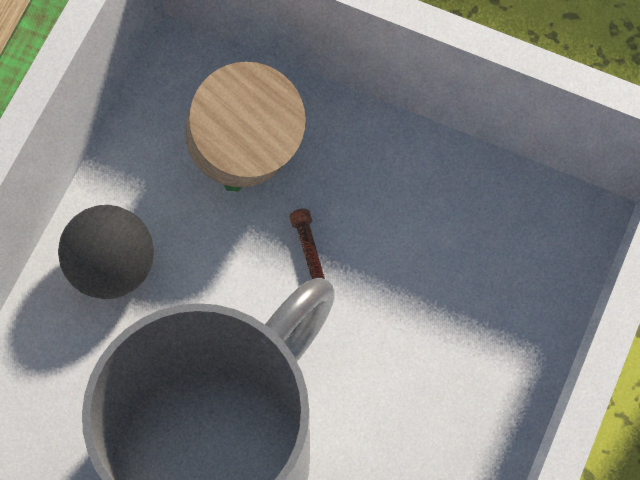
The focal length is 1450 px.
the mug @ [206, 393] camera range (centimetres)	60.6
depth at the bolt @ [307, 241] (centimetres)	62.7
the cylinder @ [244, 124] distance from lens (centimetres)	59.9
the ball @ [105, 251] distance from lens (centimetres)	59.2
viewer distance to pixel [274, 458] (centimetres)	59.6
